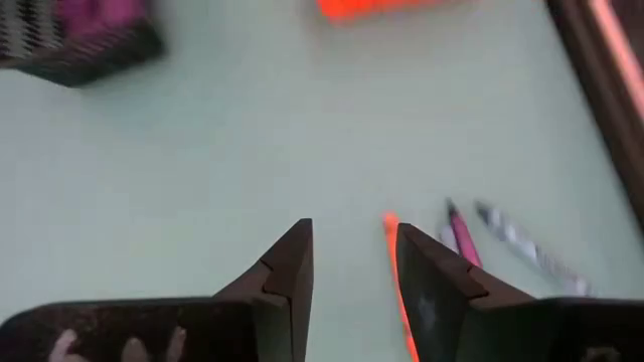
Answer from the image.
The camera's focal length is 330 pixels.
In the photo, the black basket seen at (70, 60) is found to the left of the gripper.
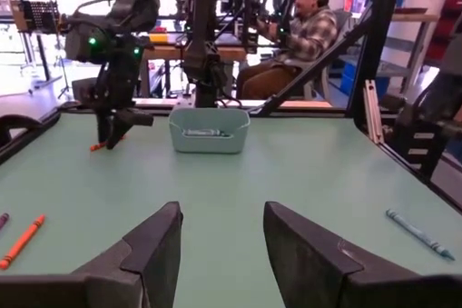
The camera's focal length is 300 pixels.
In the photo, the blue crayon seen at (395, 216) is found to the right of the gripper.
